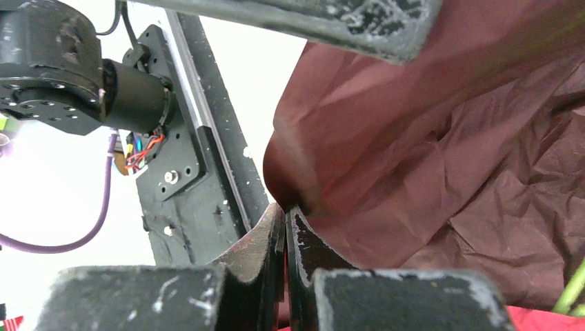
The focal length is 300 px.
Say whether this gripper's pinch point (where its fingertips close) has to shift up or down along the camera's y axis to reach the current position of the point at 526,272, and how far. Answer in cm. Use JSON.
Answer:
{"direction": "down", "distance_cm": 3.6}

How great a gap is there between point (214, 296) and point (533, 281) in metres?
0.190

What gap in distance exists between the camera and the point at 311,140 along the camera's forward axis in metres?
0.110

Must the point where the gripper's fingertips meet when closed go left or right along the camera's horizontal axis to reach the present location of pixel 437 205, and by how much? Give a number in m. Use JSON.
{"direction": "right", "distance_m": 0.091}

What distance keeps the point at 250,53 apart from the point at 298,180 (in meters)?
0.188

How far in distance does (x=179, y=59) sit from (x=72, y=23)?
0.113 m

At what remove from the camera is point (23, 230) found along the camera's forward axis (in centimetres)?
50.5

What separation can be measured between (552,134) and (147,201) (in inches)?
13.51

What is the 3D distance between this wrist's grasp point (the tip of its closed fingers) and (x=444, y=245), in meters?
0.106

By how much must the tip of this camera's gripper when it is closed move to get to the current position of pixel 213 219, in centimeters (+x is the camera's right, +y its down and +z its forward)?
(-7.0, 2.8, 12.7)

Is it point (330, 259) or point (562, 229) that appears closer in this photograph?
point (330, 259)

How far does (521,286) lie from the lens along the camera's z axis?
0.158 metres

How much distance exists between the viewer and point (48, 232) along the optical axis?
45.4 cm

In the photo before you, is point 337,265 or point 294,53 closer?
point 337,265

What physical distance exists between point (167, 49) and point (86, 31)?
0.108 m

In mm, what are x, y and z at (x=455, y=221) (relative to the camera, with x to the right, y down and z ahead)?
(98, 32, 178)

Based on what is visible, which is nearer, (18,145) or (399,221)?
(399,221)

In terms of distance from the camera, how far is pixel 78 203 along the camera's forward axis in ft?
1.344

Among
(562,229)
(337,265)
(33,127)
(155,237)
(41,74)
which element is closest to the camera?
(337,265)

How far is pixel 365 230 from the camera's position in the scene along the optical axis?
190mm

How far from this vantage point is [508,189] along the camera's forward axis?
167mm

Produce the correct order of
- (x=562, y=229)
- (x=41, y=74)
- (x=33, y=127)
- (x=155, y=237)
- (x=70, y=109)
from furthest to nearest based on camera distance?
1. (x=33, y=127)
2. (x=155, y=237)
3. (x=70, y=109)
4. (x=41, y=74)
5. (x=562, y=229)

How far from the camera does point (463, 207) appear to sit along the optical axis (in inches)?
6.95

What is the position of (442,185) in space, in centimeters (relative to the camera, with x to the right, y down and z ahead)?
(9.0, 1.1, 17.7)

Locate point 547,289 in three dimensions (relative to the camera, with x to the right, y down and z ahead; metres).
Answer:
(0.132, 0.063, 0.153)

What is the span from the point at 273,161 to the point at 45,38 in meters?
0.205

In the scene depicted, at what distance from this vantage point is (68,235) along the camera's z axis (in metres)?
0.418
